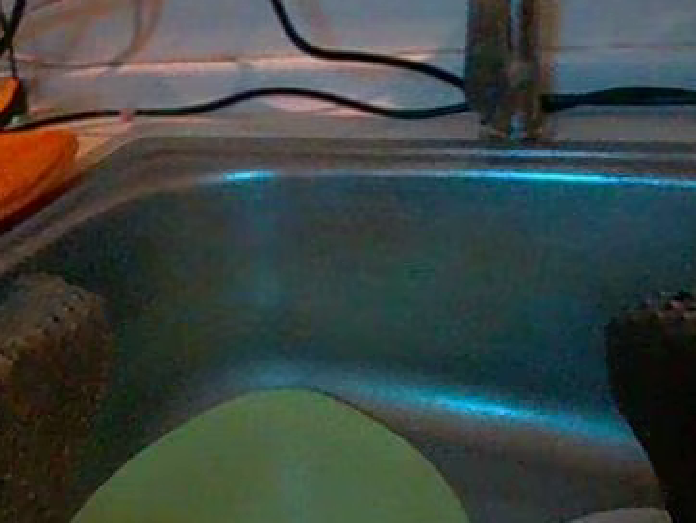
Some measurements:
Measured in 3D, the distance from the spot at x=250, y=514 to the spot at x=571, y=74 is 13 inches.
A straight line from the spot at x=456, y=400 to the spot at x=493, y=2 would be 9 inches long.
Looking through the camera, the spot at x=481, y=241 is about 17 inches away.
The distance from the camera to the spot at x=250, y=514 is 17 inches.
